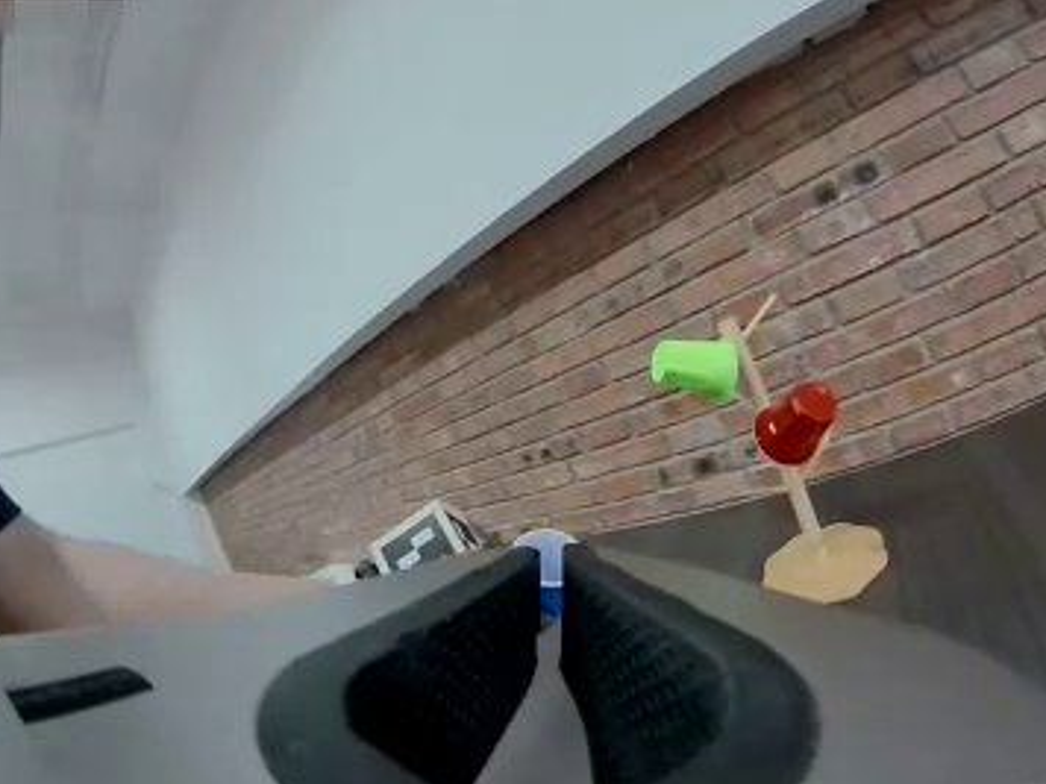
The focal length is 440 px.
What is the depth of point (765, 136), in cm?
67.4
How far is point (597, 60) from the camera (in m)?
0.67
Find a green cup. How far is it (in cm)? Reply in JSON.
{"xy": [700, 368], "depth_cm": 46.5}
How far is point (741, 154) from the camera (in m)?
0.70
